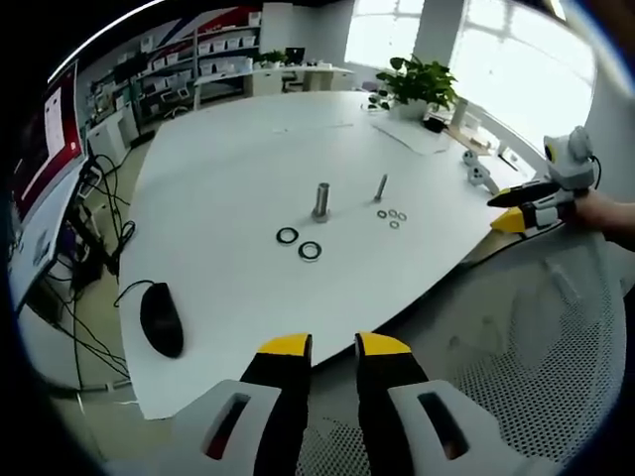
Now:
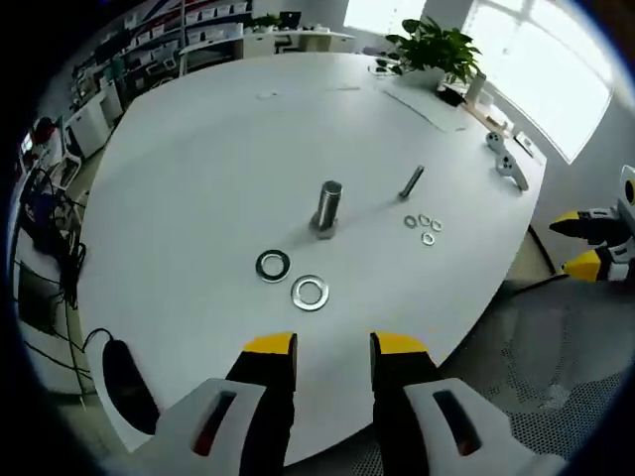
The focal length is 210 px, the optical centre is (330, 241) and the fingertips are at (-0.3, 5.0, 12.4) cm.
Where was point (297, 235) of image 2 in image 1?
[303, 220]
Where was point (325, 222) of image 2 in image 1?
[321, 211]
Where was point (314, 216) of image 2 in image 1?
[314, 208]
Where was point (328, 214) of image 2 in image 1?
[323, 204]
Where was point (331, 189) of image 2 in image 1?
[323, 186]
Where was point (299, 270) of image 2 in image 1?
[304, 239]
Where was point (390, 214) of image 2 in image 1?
[368, 209]
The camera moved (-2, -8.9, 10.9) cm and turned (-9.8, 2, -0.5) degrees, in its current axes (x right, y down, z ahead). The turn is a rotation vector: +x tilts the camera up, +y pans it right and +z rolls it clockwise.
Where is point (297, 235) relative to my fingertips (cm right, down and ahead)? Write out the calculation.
Match in image 1: (303, 220)
Lens distortion: small
With the camera's turn undone = (303, 220) rotated by (9.8, -2, 0.5) degrees = (295, 182)
Disparity in y = 182 - 235 = -53 px
Pixels from centre = 182 - 241 = -59 px
Depth = (focal length * move down - pixels from centre * move ahead) / disparity = (210 * (-8.9) - (-59) * 10.9) / (-53) = (-1869 - (-643.1)) / (-53) = -1225.9 / (-53) = 23.1 cm
Right of the camera = (x - centre x) * depth / focal length = (297 - 330) * 23.1 / 210 = -3.6 cm
Down from the camera = (y - centre y) * depth / focal length = (235 - 241) * 23.1 / 210 = -0.7 cm
From the fingertips = (right, down, depth) - fingertips = (-3.6, -0.7, 23.1) - (-0.3, 5.0, 12.4) = (-3.3, -5.7, 10.7) cm
Would closing now pinch that exact spot? no
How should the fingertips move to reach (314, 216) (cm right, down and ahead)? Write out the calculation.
Match in image 1: (314, 208)
Lens distortion: small
With the camera's turn undone = (314, 208) rotated by (9.8, -2, 0.5) degrees = (306, 169)
Disparity in y = 169 - 216 = -47 px
Pixels from centre = 169 - 241 = -72 px
Depth = (focal length * move down - pixels from centre * move ahead) / disparity = (210 * (-8.9) - (-72) * 10.9) / (-47) = (-1869 - (-784.8)) / (-47) = -1084.2 / (-47) = 23.1 cm
Right of the camera = (x - centre x) * depth / focal length = (314 - 330) * 23.1 / 210 = -1.8 cm
Down from the camera = (y - centre y) * depth / focal length = (216 - 241) * 23.1 / 210 = -2.8 cm
From the fingertips = (right, down, depth) - fingertips = (-1.8, -2.8, 23.1) - (-0.3, 5.0, 12.4) = (-1.5, -7.8, 10.7) cm
Would closing now pinch that exact spot? no
